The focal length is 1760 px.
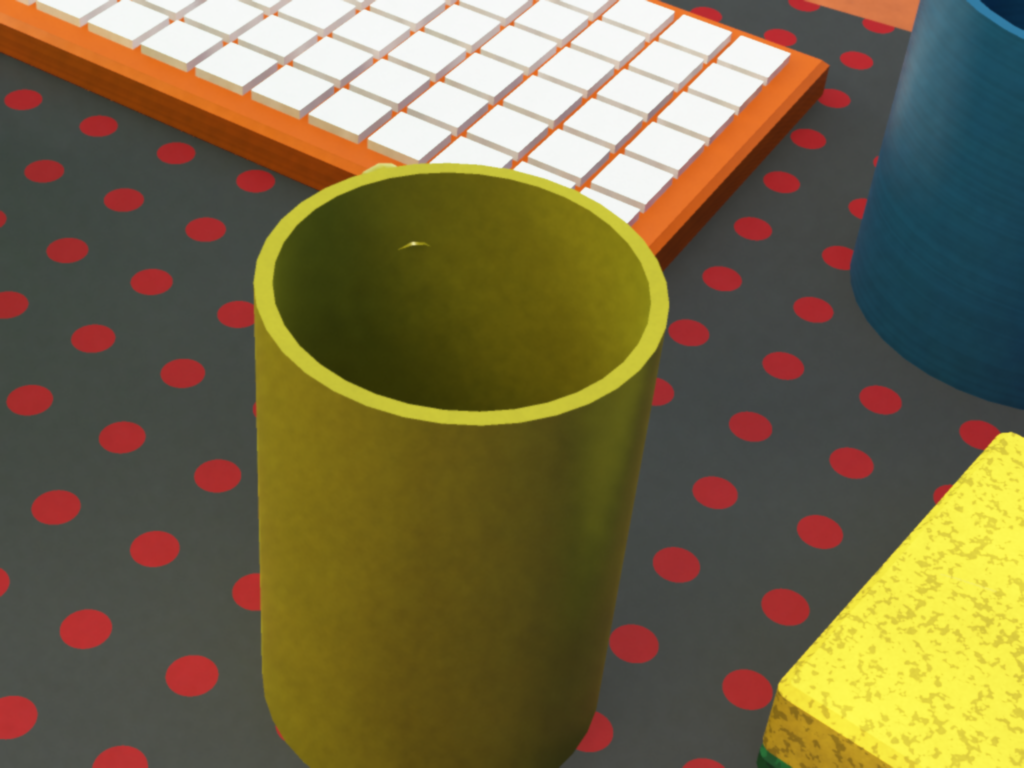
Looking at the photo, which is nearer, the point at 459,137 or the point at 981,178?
the point at 981,178

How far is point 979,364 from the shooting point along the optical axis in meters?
0.427

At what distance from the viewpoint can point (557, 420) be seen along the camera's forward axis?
269mm

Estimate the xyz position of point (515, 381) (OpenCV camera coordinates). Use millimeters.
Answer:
(1, 0, 343)

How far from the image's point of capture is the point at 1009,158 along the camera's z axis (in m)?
0.392

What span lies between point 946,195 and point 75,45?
0.243 meters

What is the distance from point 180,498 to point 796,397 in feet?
0.489

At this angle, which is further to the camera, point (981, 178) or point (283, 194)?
point (283, 194)

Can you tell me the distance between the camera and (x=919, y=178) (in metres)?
0.417

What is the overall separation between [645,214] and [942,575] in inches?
5.57

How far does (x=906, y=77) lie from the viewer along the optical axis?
42.0 centimetres

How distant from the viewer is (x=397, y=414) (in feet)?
0.870

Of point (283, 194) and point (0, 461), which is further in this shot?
point (283, 194)

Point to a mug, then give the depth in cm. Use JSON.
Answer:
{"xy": [438, 516], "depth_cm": 27.8}

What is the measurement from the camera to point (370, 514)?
281 millimetres

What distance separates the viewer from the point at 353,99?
477 mm

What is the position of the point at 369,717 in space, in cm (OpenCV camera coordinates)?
(-2.5, 6.0, 31.6)

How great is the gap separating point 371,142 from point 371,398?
0.683ft
